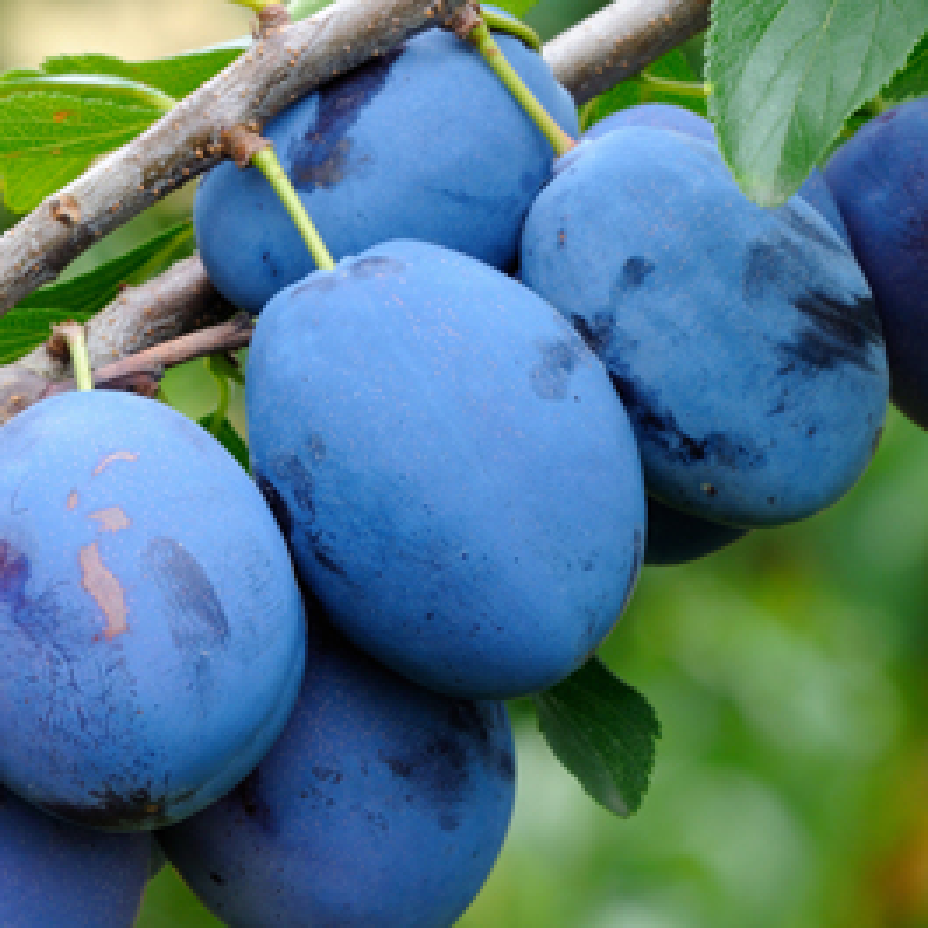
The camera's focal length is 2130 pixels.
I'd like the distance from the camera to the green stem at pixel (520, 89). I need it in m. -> ~0.229 m
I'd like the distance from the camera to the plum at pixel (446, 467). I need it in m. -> ~0.206 m
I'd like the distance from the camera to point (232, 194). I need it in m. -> ~0.227 m
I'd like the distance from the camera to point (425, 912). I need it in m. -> ~0.232 m
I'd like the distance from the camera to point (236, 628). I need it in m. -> ~0.200 m
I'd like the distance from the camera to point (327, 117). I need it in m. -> ~0.226 m
